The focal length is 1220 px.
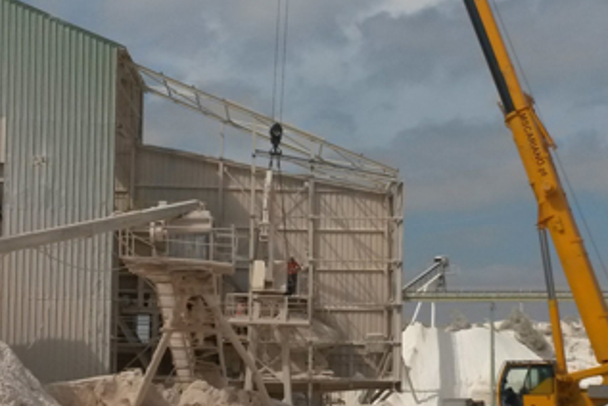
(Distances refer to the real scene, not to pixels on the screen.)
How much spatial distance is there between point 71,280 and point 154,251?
7.16 feet

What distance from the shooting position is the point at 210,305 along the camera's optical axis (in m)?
23.8

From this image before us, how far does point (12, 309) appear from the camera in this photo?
29.2 meters

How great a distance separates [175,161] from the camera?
33190mm

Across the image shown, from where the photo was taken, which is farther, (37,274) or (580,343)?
(580,343)

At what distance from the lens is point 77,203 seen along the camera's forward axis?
1183 inches

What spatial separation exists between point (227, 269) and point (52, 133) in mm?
8617

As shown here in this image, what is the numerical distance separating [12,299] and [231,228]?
614cm

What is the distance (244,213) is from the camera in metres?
33.0

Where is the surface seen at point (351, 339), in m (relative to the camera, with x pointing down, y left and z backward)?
(3.74, -1.31, -33.37)

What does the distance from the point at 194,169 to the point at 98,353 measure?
20.3ft

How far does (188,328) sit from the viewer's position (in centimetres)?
2418

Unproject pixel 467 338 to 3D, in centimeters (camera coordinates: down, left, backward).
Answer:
(744, -893, -6762)

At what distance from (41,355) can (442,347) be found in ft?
129

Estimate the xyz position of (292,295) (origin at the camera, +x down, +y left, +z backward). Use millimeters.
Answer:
(2304, 285, -30272)

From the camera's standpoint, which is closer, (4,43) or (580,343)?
(4,43)

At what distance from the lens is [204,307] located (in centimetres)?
2456

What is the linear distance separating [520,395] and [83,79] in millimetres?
13269

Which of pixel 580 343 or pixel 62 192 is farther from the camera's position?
pixel 580 343

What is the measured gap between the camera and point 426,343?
215ft

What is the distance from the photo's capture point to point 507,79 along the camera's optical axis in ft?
94.6
